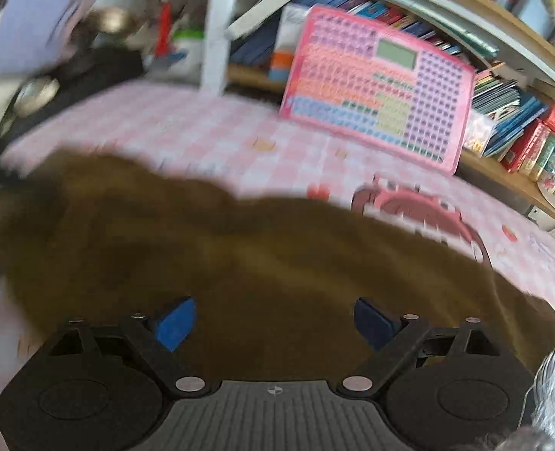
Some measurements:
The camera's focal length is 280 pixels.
dist the garment at (244, 262) to the spot at pixel (465, 262)? I need it in cm. Digits only.
20.7
What is the depth value of the garment at (244, 262)? I need it in cm. Digits only.
17.8
how much behind the spot at pixel (365, 399) is the spot at pixel (465, 262)
I need it in cm. Digits only.
17.4
